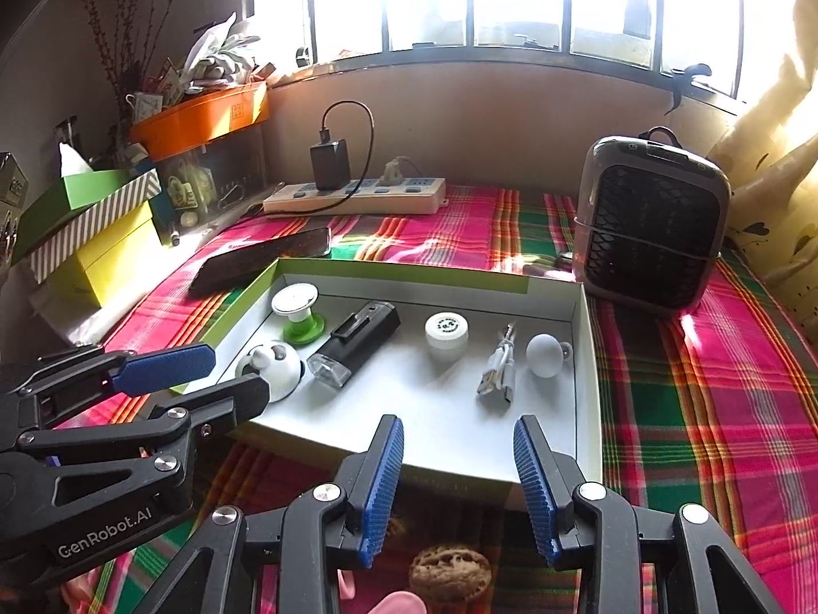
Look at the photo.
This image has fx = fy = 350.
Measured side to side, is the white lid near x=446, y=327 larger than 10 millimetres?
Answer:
yes
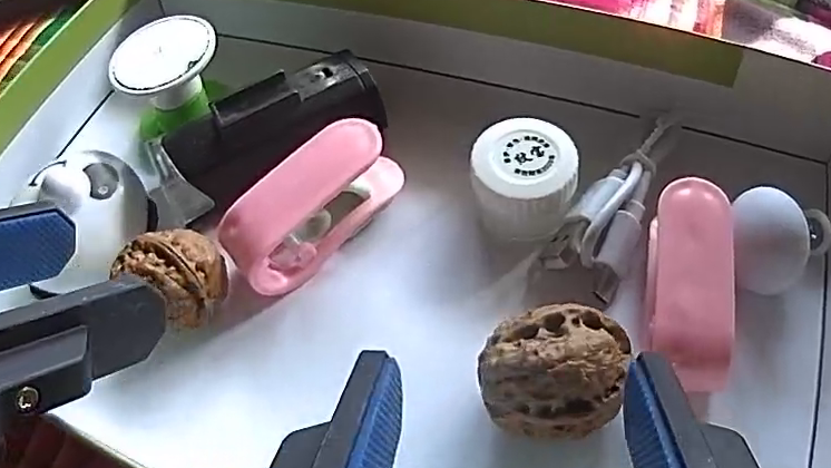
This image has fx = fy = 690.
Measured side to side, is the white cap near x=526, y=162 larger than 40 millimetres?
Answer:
no
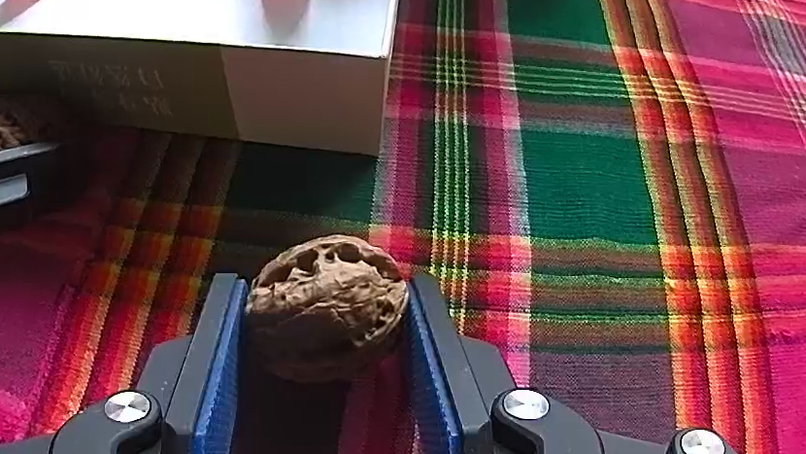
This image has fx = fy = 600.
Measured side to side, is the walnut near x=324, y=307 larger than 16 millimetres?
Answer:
yes
